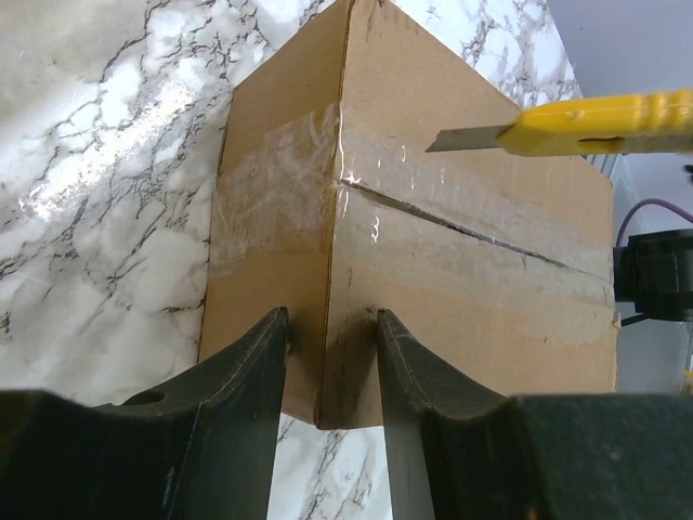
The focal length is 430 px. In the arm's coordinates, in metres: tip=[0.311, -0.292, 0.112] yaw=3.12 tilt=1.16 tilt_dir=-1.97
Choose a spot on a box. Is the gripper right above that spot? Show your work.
Box: pixel (340, 222)
Spot straight below the gripper: (331, 318)
Offset right in the image ≈ -0.005 m (as if seen from straight overhead; perspective puts the point's pixel right of the landing spot)
Offset up in the image ≈ 0.032 m
Image right, in the arm's axes = (cos(yaw), sin(yaw)) = (cos(3.12), sin(3.12)) = (-1.000, 0.022)
Image up, in the arm's axes = (-sin(yaw), cos(yaw)) = (-0.022, -1.000)
Move = offset right × image right + offset up × image up = -0.005 × (-1.000, 0.022) + 0.032 × (-0.022, -1.000) = (0.004, -0.032) m
Target = tip + move = (0.311, -0.292) + (0.004, -0.032) = (0.315, -0.324) m
Distance to move = √(0.004² + (-0.032)²) = 0.032 m
Lined up (within 0.02 m)? 0.032 ≥ 0.02, so no
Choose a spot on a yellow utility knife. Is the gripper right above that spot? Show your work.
Yellow utility knife: pixel (653, 124)
Spot straight below the gripper: (331, 318)
Offset right in the image ≈ 0.006 m
Offset up in the image ≈ 0.037 m
Image right, in the arm's axes = (cos(yaw), sin(yaw)) = (cos(3.12), sin(3.12)) = (-1.000, 0.022)
Image up, in the arm's axes = (-sin(yaw), cos(yaw)) = (-0.022, -1.000)
Move = offset right × image right + offset up × image up = 0.006 × (-1.000, 0.022) + 0.037 × (-0.022, -1.000) = (-0.007, -0.037) m
Target = tip + move = (0.311, -0.292) + (-0.007, -0.037) = (0.304, -0.329) m
Distance to move = √((-0.007)² + (-0.037)²) = 0.038 m
Lined up (within 0.02 m)? 0.038 ≥ 0.02, so no
